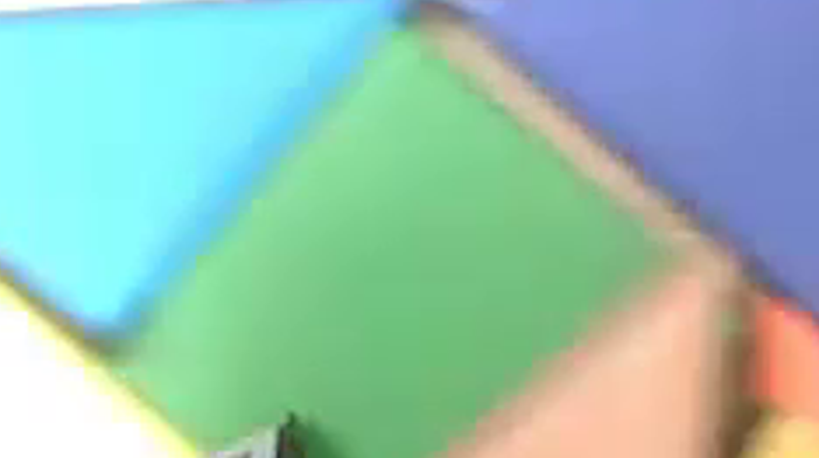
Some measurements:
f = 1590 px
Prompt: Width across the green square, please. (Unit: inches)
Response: 1.2 in

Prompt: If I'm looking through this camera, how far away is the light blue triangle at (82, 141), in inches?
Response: 4.9 in

